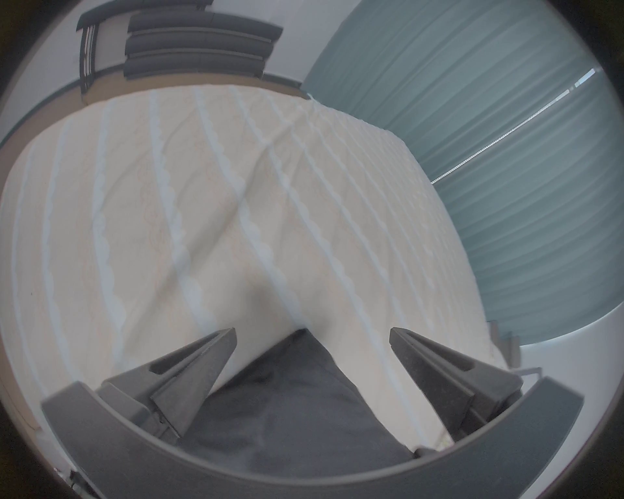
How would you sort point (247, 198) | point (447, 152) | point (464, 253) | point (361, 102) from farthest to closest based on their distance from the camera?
point (361, 102), point (447, 152), point (464, 253), point (247, 198)

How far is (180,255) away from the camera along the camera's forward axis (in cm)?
12.7

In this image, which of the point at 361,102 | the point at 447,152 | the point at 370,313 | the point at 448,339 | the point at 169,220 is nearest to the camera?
the point at 169,220

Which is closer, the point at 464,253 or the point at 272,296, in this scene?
the point at 272,296

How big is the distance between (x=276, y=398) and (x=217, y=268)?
0.422 feet

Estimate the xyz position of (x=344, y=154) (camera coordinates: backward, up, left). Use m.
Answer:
(-0.346, 0.214, -0.076)

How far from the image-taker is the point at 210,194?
0.16 meters

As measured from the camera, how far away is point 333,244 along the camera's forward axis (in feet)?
0.75

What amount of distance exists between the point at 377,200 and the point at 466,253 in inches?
48.32

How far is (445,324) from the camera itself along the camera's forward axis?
34.3cm

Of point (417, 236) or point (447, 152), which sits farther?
point (447, 152)

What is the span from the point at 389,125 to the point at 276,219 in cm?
149.7

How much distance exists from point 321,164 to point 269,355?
29.6cm

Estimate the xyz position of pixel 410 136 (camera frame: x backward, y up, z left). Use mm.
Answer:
(-1020, 865, -756)

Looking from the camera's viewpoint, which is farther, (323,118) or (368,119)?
(368,119)

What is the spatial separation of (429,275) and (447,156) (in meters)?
1.10

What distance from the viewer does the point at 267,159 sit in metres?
0.22

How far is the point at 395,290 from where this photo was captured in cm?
26.5

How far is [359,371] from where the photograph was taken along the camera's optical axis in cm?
17.9

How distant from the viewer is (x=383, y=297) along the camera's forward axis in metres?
0.24

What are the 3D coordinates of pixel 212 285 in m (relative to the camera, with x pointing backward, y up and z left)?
(-0.136, -0.032, 0.088)

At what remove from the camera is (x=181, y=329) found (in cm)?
11.0

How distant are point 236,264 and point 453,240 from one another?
35.70 inches
